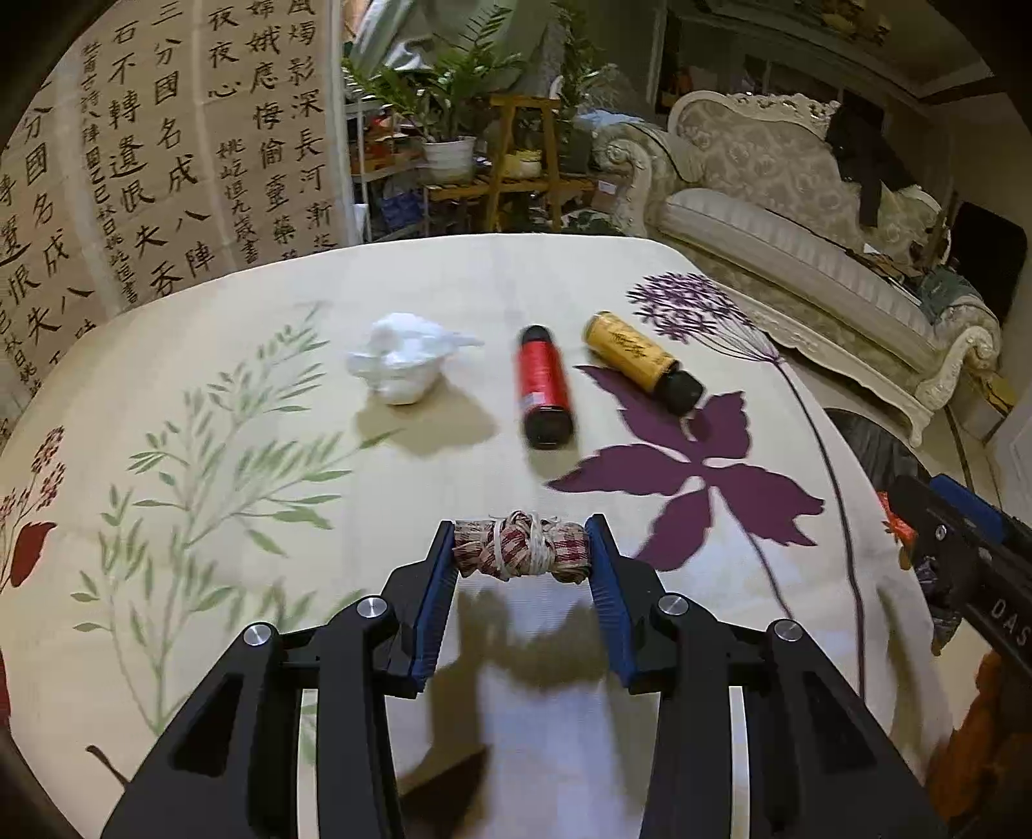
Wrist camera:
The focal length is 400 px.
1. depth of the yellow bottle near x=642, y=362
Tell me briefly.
Roughly 190 mm.
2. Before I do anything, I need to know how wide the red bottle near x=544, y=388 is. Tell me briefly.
I'd put it at 22 mm.
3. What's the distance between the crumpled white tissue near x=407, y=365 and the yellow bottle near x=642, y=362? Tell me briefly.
Around 113 mm, point to point.
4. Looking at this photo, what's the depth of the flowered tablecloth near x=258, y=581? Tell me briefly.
Depth: 120 mm.
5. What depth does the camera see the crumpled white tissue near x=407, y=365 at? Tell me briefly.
Looks like 161 mm.
